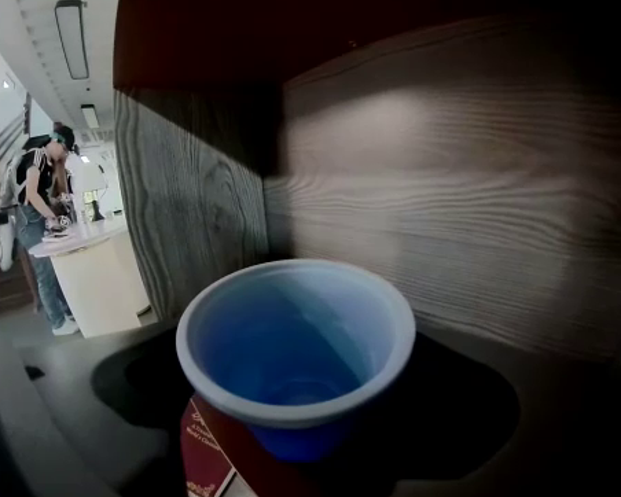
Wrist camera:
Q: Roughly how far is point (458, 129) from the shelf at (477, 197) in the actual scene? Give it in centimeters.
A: 3.7cm
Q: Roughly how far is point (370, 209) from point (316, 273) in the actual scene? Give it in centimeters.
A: 6.3cm
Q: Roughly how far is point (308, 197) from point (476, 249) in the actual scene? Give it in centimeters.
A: 12.7cm
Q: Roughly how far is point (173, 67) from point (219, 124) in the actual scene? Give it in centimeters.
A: 7.0cm
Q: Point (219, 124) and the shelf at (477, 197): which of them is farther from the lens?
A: point (219, 124)
